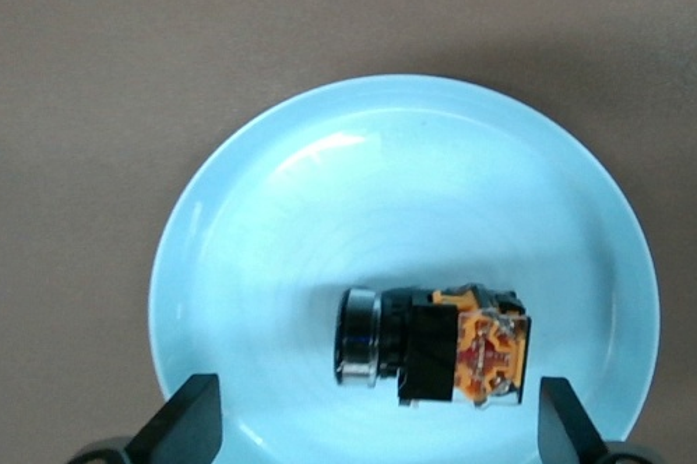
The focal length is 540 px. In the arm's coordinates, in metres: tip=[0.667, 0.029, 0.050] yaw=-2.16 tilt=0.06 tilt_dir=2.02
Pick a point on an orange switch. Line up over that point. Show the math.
Orange switch: at (437, 344)
Spot straight below the gripper: (385, 373)
Gap right in the image ≈ 0.018 m
Gap up in the image ≈ 0.011 m
Image right, in the arm's axes = (cos(yaw), sin(yaw)) = (cos(-2.16), sin(-2.16)) = (-0.556, -0.831)
Image up, in the arm's axes = (-sin(yaw), cos(yaw)) = (0.831, -0.556)
Move = gap right × image right + gap up × image up = 0.018 × (-0.556, -0.831) + 0.011 × (0.831, -0.556) = (-0.001, -0.021) m
New position = tip + move = (0.667, 0.029) + (-0.001, -0.021) = (0.666, 0.008) m
Length of the move = √((-0.001)² + (-0.021)²) = 0.021 m
Already lined up (within 0.02 m)? 0.021 ≥ 0.02, so no
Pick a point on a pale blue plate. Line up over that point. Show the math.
Pale blue plate: at (380, 154)
Spot straight below the gripper: (385, 373)
Gap right in the image ≈ -0.001 m
Gap up in the image ≈ 0.074 m
Image right, in the arm's axes = (cos(yaw), sin(yaw)) = (cos(-2.16), sin(-2.16)) = (-0.556, -0.831)
Image up, in the arm's axes = (-sin(yaw), cos(yaw)) = (0.831, -0.556)
Move = gap right × image right + gap up × image up = -0.001 × (-0.556, -0.831) + 0.074 × (0.831, -0.556) = (0.062, -0.040) m
New position = tip + move = (0.667, 0.029) + (0.062, -0.040) = (0.729, -0.011) m
Length of the move = √(0.062² + (-0.040)²) = 0.074 m
Already lined up (within 0.02 m)? 0.074 ≥ 0.02, so no
